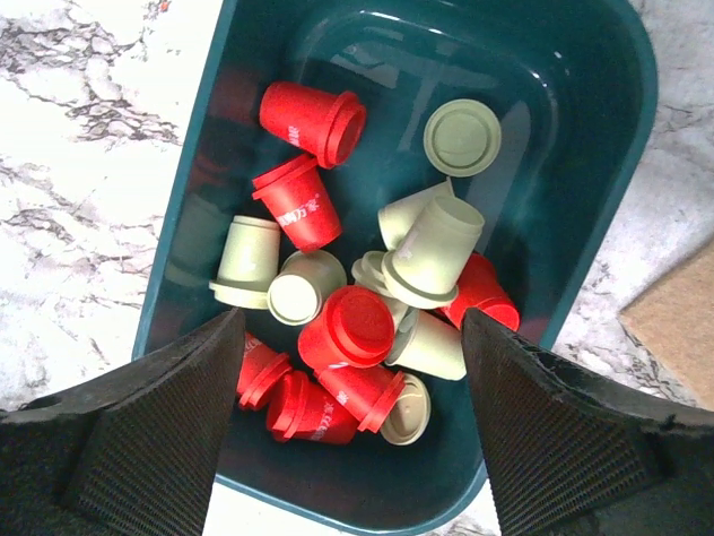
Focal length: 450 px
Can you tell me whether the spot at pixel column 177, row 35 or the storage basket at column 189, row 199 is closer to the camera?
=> the storage basket at column 189, row 199
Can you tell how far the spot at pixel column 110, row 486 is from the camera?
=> 0.068 metres
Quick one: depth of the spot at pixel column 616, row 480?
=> 0.060 metres
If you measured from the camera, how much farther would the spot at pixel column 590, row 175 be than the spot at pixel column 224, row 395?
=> 0.055 metres
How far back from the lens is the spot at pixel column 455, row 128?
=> 0.217 metres
